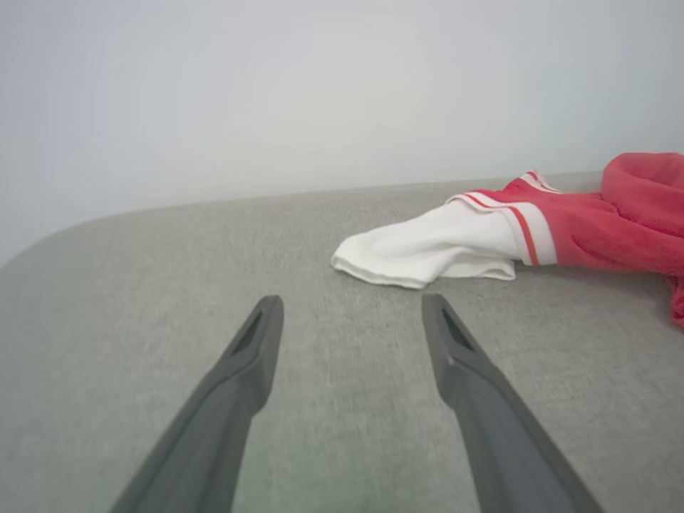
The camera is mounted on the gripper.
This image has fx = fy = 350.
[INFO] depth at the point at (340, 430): 14.8 cm
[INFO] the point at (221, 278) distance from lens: 23.5 cm
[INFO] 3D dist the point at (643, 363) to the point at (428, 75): 36.9 cm
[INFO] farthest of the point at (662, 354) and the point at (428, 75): the point at (428, 75)
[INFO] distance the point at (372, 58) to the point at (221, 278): 30.6 cm
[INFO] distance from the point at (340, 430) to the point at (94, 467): 10.6 cm
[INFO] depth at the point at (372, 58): 38.6 cm
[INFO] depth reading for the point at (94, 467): 15.0 cm
